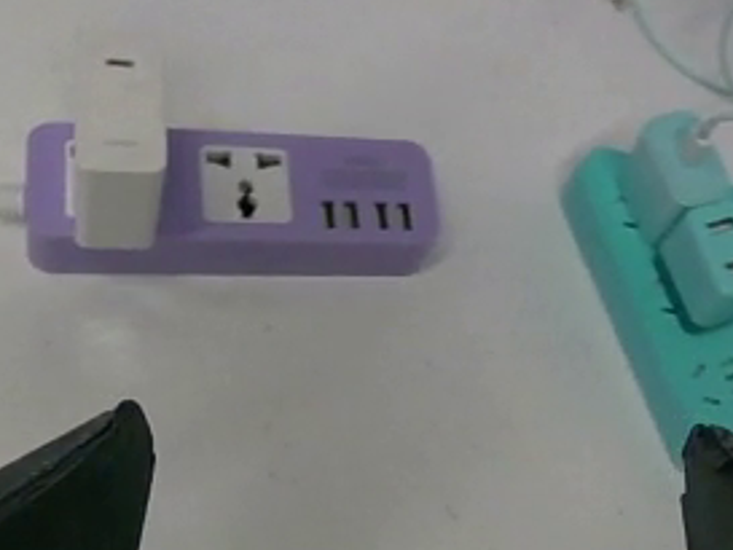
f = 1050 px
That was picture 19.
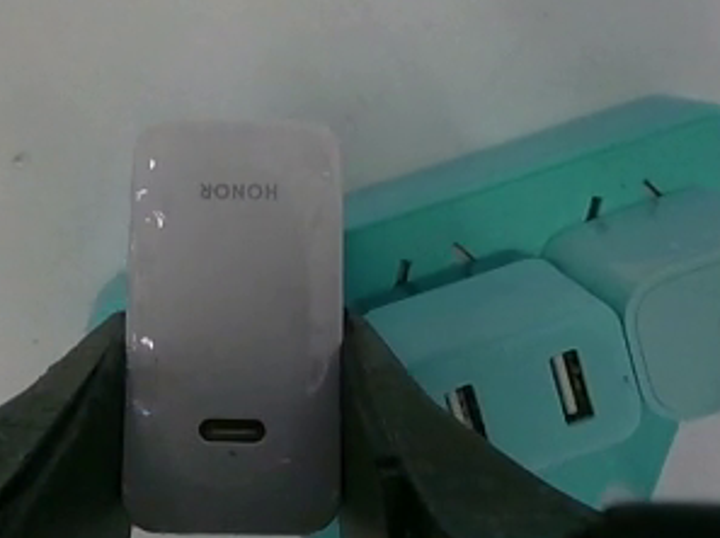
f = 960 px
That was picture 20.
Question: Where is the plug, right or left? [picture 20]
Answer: right

